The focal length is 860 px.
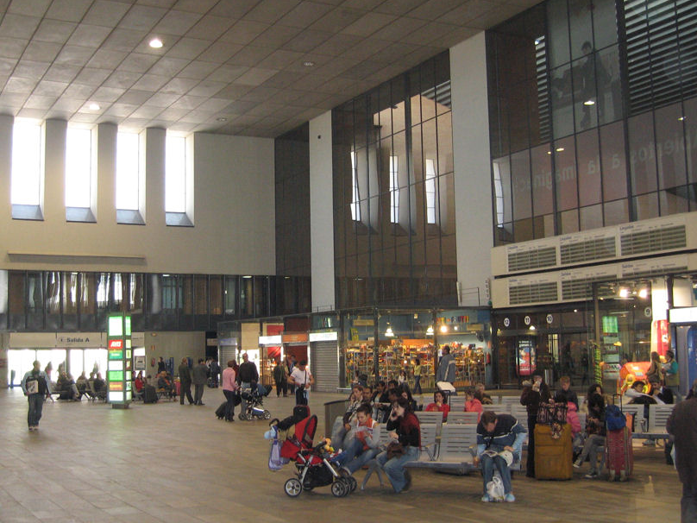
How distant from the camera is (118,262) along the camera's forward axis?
40.0 m

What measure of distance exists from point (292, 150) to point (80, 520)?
34.3 metres

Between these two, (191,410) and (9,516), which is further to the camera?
(191,410)

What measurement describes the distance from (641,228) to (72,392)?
67.7 ft

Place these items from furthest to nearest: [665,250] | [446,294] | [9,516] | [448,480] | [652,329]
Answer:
[446,294] → [665,250] → [652,329] → [448,480] → [9,516]

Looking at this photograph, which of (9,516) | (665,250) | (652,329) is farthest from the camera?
(665,250)

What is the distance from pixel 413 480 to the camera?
36.9 ft

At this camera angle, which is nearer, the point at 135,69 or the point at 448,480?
the point at 448,480

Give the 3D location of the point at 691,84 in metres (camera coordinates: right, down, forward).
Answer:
(8.77, -4.54, 21.95)

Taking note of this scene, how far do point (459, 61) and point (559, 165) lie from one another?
20.8 ft

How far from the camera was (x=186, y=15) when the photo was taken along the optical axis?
2663 cm

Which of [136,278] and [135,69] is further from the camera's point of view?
[136,278]

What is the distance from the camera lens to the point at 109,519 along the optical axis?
28.1 ft

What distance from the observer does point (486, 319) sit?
28.6 meters

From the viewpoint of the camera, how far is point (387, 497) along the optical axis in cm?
985

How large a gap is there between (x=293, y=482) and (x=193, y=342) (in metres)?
33.1

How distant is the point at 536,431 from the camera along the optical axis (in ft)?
35.7

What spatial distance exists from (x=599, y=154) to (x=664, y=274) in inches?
304

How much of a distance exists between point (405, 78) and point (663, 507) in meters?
26.3

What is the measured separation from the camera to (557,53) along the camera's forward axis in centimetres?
2619

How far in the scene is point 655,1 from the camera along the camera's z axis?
75.4 feet

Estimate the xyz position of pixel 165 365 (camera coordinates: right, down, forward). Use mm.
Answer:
(-8460, 4796, 39605)

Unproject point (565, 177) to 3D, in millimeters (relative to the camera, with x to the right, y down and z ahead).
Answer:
(6558, -2543, 25942)
